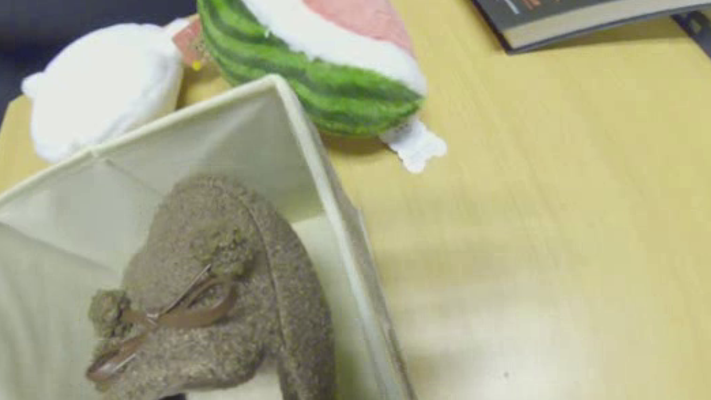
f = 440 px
Prompt: Say the depth of the open box at <29, 351>.
Response: 7.2 in

Prompt: How far off is the spot at <646, 165> from whoever took this picture?
Response: 11.6 in

Prompt: I want to know how far the spot at <375, 218> is from the camera.
Response: 12.3 in

Prompt: Which of the spot at <15, 252> and the spot at <431, 105> is the camera farther from?
Response: The spot at <431, 105>

Prompt: Based on this photo, what's the distance between the open box at <29, 351> and the spot at <646, 165>?
Response: 17.8 in

Prompt: In this photo, does the spot at <545, 314> lie less than 7 in from the point the shot was taken from?
Response: No

